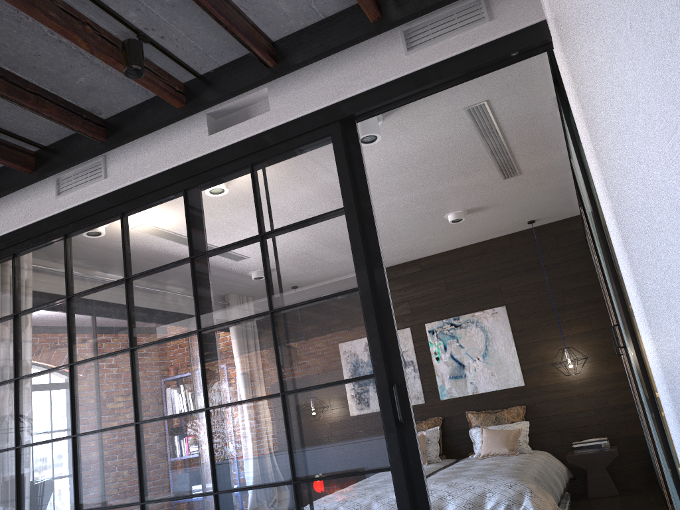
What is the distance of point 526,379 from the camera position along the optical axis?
244 inches

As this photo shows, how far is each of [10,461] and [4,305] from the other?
90 cm

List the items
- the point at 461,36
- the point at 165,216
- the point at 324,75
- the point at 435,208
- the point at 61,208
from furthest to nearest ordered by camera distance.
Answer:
the point at 435,208 → the point at 61,208 → the point at 165,216 → the point at 324,75 → the point at 461,36

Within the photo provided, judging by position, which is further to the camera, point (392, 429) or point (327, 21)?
point (327, 21)

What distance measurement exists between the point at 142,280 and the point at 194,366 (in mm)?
580

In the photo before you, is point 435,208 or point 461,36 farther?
point 435,208

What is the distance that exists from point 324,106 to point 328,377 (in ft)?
4.11

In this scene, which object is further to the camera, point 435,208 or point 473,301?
point 473,301

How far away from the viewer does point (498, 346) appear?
20.9 ft

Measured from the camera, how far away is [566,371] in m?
5.88

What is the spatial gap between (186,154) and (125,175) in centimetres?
42

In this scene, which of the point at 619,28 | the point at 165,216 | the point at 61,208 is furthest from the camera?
the point at 61,208

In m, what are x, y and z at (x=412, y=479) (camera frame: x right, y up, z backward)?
(0.29, -0.88, -2.36)

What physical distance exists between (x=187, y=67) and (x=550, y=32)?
1.60 meters

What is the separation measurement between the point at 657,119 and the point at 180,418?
8.48ft

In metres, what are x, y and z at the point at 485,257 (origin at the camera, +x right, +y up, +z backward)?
(1.64, 0.02, -6.61)

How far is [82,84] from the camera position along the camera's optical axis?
2756mm

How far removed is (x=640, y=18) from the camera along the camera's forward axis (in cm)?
66

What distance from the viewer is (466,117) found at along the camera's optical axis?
3712 millimetres

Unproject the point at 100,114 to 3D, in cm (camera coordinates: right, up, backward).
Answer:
(-123, 74, -302)

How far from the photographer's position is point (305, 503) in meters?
2.49

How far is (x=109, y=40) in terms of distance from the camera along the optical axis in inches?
96.1

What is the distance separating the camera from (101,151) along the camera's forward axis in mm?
3055
